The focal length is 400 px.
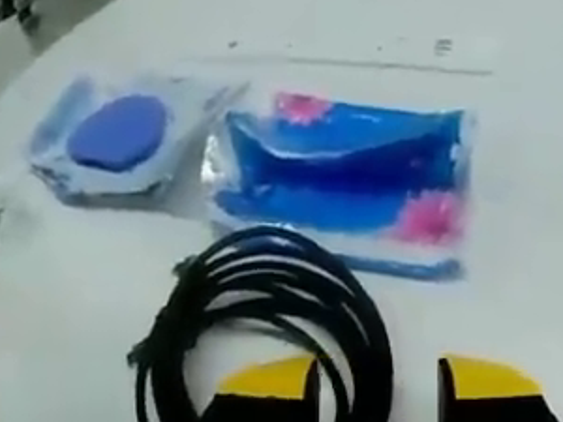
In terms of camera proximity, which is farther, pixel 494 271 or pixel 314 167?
pixel 314 167

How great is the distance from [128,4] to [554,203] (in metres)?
0.756

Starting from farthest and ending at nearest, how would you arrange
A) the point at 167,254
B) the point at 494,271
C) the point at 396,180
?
the point at 167,254 > the point at 396,180 > the point at 494,271

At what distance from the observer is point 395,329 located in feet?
0.501

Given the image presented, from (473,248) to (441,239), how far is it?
1.6 centimetres

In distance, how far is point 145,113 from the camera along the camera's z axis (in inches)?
11.54

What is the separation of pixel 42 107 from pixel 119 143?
25.1 cm

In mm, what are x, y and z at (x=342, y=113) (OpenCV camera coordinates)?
(37, -60, 237)

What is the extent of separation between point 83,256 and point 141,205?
52 mm

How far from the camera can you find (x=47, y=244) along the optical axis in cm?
25.1

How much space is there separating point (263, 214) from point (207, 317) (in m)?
0.062

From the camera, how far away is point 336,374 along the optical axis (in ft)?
0.475

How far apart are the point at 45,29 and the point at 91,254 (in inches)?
192.82

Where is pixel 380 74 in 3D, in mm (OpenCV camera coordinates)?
(70, -100, 270)

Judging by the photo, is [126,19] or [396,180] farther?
[126,19]

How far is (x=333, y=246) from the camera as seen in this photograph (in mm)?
182

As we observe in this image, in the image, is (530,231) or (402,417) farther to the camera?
(530,231)

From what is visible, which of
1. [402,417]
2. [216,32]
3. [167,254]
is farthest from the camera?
[216,32]

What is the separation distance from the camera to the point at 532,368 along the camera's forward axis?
122 millimetres

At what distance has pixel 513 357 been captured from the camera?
0.128 meters

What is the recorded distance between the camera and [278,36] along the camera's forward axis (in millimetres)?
352

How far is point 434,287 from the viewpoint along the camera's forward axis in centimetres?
15.8

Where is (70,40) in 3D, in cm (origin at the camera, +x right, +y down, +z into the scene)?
(-41.0, -29.7, 61.4)
